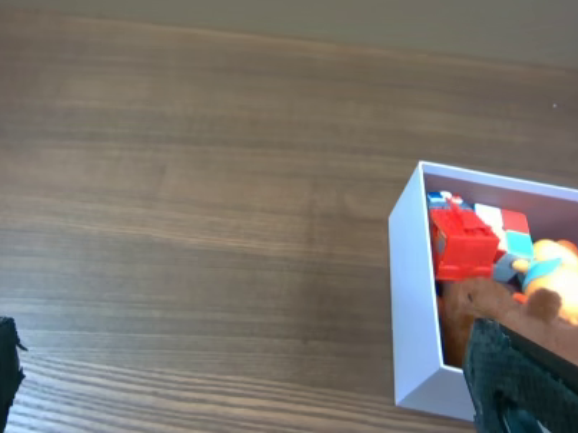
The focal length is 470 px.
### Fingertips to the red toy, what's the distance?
around 33.2 centimeters

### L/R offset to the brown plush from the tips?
right by 18.2 centimeters

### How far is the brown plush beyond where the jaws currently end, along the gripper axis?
around 21.5 centimeters

